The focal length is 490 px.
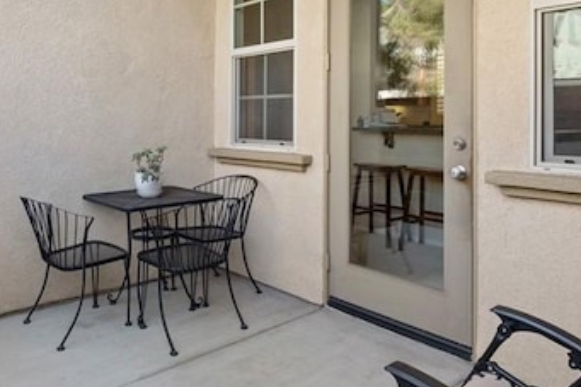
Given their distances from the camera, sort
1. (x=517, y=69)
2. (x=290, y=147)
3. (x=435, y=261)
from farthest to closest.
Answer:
1. (x=290, y=147)
2. (x=435, y=261)
3. (x=517, y=69)

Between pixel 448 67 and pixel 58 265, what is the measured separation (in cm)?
263

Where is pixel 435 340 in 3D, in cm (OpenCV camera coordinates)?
(81, 82, 312)

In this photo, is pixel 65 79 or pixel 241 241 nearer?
pixel 65 79

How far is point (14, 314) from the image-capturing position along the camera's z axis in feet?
10.8

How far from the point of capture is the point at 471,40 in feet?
9.16

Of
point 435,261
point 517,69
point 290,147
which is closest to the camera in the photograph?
point 517,69

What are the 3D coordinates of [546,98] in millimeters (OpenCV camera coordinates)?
(1248, -492, 2607)

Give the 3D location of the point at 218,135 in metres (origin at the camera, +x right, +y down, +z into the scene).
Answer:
(-0.65, -0.53, 4.34)

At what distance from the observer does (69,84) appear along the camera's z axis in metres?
3.38

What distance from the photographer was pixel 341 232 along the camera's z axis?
3560 millimetres

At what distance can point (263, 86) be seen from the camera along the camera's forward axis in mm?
4027

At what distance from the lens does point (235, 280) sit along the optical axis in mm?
4205

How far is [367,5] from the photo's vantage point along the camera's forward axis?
328cm

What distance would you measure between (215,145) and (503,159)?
2421mm

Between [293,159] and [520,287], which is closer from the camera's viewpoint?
[520,287]

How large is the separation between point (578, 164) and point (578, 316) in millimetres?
701

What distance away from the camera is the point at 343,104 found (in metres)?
3.41

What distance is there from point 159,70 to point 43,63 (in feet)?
3.12

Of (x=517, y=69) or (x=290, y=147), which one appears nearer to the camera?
(x=517, y=69)

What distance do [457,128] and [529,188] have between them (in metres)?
0.50

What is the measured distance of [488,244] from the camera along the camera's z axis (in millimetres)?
2806

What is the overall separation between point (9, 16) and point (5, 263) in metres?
1.68
